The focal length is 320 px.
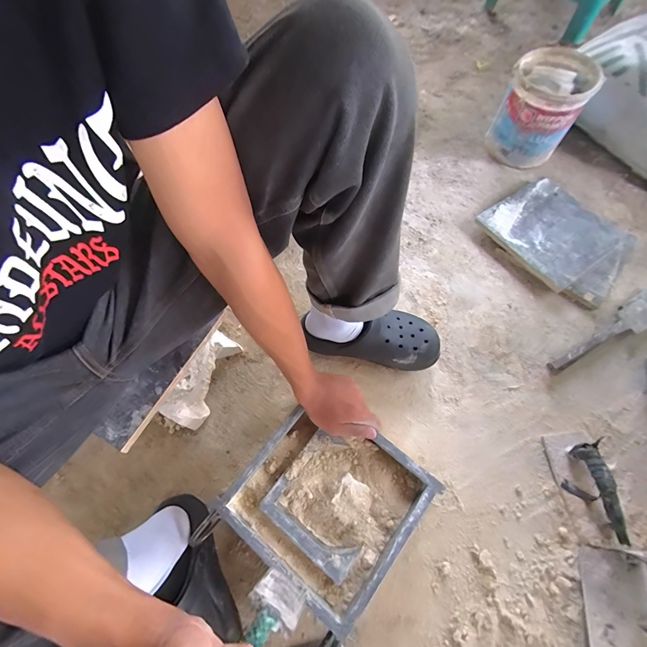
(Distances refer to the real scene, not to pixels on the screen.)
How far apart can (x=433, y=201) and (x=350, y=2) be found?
0.71m

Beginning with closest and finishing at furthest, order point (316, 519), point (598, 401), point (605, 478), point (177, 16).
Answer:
point (177, 16)
point (316, 519)
point (605, 478)
point (598, 401)

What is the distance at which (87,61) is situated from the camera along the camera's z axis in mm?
178

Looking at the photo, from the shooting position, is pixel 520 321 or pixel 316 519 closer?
pixel 316 519

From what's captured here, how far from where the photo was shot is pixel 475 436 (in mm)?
622

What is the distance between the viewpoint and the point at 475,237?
0.80 m

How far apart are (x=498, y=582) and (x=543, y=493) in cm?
17.0

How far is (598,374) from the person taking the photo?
67.5 centimetres

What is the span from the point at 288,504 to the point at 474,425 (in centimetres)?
38.1

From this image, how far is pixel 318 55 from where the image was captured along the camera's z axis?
211mm

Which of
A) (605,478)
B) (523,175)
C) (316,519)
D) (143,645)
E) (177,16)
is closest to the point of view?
(177,16)

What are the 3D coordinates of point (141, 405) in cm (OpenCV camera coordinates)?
(-26.7, 12.0, 47.6)

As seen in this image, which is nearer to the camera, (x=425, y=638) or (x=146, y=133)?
(x=146, y=133)

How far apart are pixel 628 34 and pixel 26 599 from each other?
5.213 ft

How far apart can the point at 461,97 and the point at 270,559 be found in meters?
1.36

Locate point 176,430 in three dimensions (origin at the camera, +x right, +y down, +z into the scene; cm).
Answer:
(-28.7, 21.0, 63.5)

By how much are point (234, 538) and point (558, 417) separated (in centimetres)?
65.1

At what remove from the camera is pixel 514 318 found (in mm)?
711

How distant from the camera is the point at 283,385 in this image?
0.65 m

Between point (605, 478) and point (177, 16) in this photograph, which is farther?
point (605, 478)

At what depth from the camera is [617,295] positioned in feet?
2.40

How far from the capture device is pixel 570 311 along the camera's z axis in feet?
2.39

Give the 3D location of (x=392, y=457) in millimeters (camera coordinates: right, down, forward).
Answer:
(105, 203, 493)
